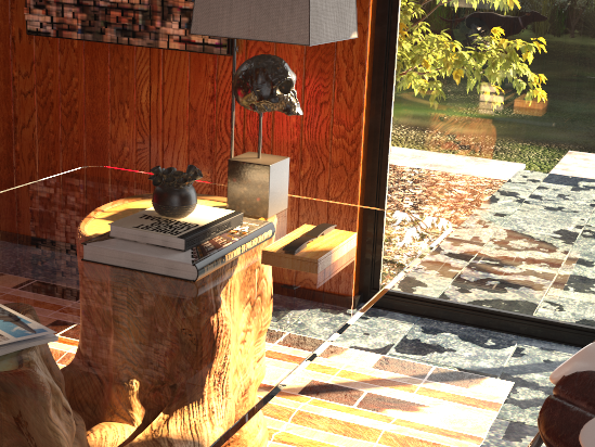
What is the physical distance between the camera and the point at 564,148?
324 centimetres

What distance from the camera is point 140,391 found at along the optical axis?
151 centimetres

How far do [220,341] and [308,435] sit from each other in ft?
3.51

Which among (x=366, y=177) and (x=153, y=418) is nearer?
(x=153, y=418)

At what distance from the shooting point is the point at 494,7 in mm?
3217

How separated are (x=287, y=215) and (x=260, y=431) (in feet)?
1.89

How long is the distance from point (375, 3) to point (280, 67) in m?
1.09

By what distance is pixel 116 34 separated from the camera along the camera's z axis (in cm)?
368

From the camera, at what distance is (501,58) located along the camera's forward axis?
10.7 ft

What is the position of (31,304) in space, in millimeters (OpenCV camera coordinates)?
(-497, 151, 1844)

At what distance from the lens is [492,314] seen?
137 inches

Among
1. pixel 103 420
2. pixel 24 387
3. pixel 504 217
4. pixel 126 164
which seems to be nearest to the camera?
pixel 103 420

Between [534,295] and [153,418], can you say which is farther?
[534,295]

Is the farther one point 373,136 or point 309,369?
point 373,136

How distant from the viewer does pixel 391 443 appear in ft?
8.70

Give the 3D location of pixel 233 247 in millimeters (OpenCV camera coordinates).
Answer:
(-139, 53, 2122)

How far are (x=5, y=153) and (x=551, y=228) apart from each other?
89.8 inches

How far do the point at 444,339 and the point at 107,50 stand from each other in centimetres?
171

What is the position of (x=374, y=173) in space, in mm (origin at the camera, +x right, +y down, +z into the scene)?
(284, -186, 3525)

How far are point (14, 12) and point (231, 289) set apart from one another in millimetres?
2422

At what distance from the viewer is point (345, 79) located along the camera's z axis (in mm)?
3418

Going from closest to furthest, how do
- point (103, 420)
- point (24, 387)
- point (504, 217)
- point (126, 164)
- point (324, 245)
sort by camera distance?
point (103, 420), point (24, 387), point (324, 245), point (504, 217), point (126, 164)

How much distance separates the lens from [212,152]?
3.71 metres
